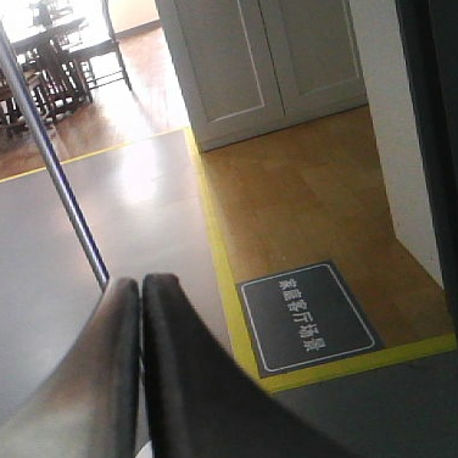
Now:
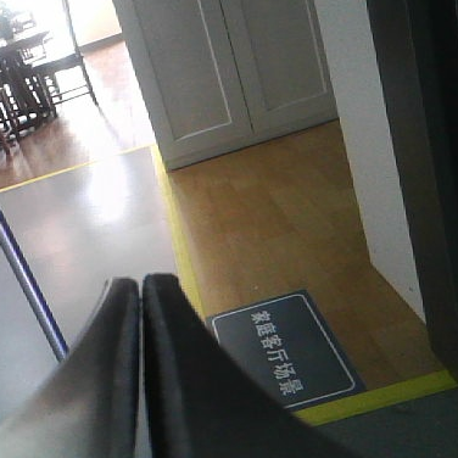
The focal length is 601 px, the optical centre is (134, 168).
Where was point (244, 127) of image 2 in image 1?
[276, 110]
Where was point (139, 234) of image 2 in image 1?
[172, 210]
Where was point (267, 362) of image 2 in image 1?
[292, 323]
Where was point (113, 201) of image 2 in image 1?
[148, 180]
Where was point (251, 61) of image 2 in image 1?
[284, 46]
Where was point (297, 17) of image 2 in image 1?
[331, 3]
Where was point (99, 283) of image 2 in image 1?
[134, 253]
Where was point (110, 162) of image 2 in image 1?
[144, 144]
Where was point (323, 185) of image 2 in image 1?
[352, 166]
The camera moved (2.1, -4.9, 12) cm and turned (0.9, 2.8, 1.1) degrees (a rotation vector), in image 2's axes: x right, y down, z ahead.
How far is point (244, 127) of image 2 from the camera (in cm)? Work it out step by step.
Match in image 1: (276, 110)
Lens distortion: small
With the camera's turn undone = (276, 110) rotated by (-0.9, -2.8, -1.1) degrees = (244, 118)
Shift in y = 118 - 127 = -9 px, too small to triangulate
Estimated depth ≈ 287.9 cm
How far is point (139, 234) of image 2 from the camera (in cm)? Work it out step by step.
Match in image 1: (172, 210)
Lens distortion: small
With the camera's turn undone = (172, 210) rotated by (-0.9, -2.8, -1.1) degrees = (143, 219)
Shift in y = 219 - 234 = -15 px
Pixels from centre = 219 - 168 = 51 px
Depth = (focal length * move down - pixels from centre * move ahead) / shift = (601 * (-4.9) - 51 * 12) / (-15) = (-2944.9 - 612) / (-15) = -3556.9 / (-15) = 237.1 cm
